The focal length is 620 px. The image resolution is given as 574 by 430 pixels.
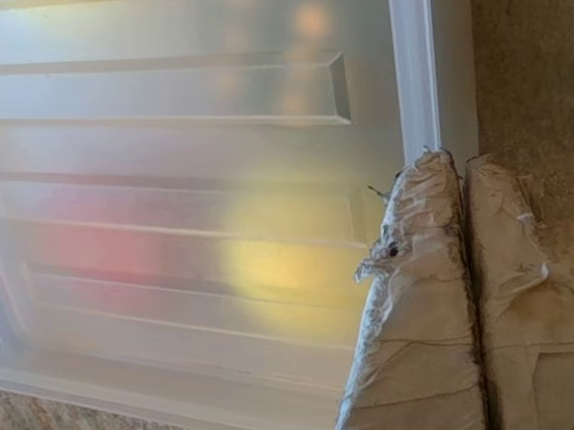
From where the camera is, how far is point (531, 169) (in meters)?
0.191

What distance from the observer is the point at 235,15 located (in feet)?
0.612

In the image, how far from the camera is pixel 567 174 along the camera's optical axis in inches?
7.33

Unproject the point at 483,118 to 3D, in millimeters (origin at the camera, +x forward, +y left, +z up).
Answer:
(193, -64, 31)

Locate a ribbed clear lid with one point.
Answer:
(156, 86)

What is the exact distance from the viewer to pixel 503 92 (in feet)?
0.611

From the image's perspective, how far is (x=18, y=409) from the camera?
397mm

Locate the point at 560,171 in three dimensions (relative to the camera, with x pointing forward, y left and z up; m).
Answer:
(0.187, -0.088, 0.014)

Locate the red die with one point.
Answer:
(78, 248)

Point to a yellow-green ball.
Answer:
(279, 267)

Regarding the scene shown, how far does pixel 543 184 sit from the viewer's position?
191 millimetres

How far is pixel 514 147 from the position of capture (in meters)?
0.191

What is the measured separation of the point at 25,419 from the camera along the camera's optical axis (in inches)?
15.65
